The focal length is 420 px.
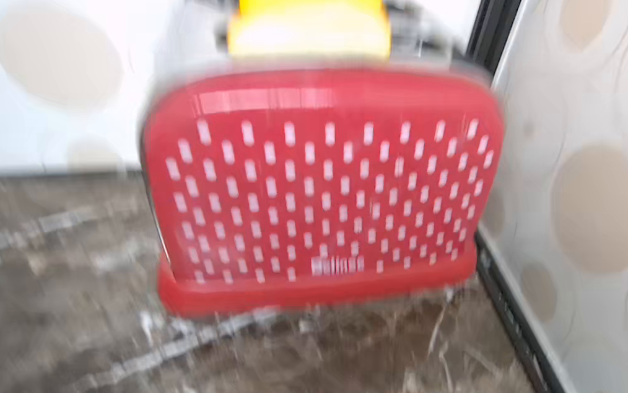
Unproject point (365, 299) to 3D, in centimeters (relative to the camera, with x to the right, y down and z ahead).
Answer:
(4.6, 8.3, 35.1)

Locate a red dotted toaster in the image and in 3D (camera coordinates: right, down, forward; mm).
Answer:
(322, 184), at (8, -7, 279)

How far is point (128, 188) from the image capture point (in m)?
0.455

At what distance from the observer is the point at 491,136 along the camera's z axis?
277 mm

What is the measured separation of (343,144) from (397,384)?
0.596ft

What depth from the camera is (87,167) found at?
513 millimetres

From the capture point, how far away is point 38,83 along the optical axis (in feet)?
1.493

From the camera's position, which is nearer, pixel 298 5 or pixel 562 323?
pixel 298 5

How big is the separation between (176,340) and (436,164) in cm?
23.6

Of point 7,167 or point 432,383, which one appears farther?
point 7,167

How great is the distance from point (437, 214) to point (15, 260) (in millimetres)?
357

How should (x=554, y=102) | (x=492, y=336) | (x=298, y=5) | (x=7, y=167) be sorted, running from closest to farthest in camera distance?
(x=298, y=5) < (x=492, y=336) < (x=554, y=102) < (x=7, y=167)

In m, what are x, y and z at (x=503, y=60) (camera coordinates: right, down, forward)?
(0.212, -0.140, 0.452)

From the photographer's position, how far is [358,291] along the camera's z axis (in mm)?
345

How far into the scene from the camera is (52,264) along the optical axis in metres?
0.383

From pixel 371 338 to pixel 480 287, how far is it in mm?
123

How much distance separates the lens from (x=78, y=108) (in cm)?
47.5

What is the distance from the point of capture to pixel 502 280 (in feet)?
1.449
